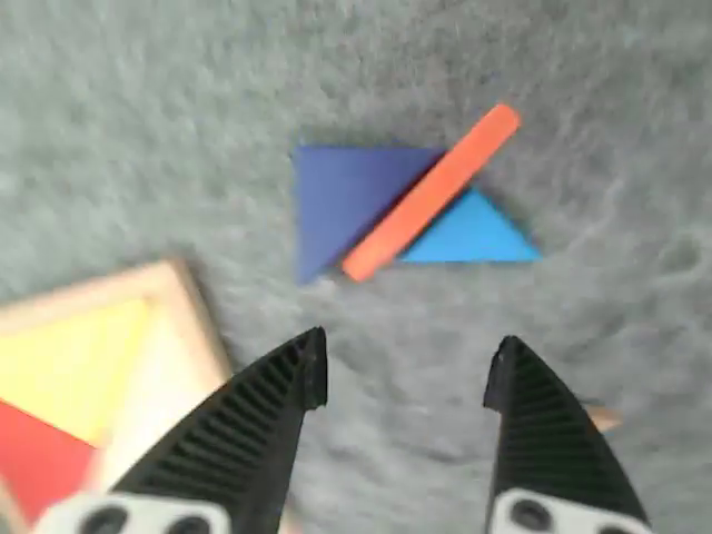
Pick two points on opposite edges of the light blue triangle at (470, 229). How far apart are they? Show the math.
Actual size ≈ 2.4 cm
Opposite edges: (470, 189), (470, 261)
Size in pixels = 261 − 189 = 72 px
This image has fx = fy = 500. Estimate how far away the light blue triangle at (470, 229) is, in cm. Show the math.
Depth = focal length × actual size / size in pixels = 500 × 2.4 / 72 = 16.7 cm
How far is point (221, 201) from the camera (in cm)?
18.5
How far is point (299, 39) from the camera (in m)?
0.165
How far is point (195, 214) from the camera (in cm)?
18.8
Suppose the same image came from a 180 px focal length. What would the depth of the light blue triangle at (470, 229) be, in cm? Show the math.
Depth = focal length × actual size / size in pixels = 180 × 2.4 / 72 = 6.0 cm
